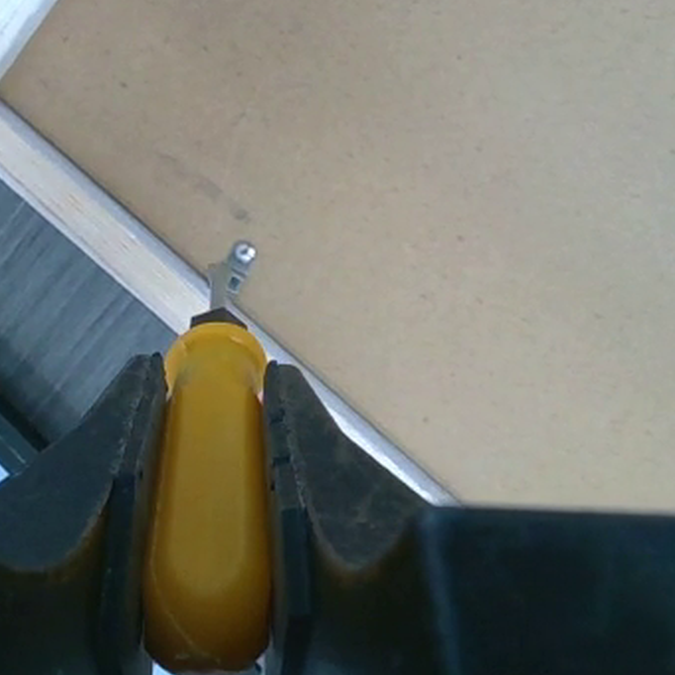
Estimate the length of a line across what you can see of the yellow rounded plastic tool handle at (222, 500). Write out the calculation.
True size ≈ 1.1 cm
Endpoints: (155, 500), (266, 500)
Apparent size = 266 − 155 = 111 px
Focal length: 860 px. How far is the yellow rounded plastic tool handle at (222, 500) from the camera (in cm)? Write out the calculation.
Distance from the camera = focal length × true size / apparent size = 860 × 1.1 / 111 = 8.5 cm
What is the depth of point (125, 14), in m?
0.246
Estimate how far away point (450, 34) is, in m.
0.231
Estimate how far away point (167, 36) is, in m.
0.245
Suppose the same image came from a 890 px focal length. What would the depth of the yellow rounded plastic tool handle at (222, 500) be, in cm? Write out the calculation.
Distance from the camera = focal length × true size / apparent size = 890 × 1.1 / 111 = 8.8 cm
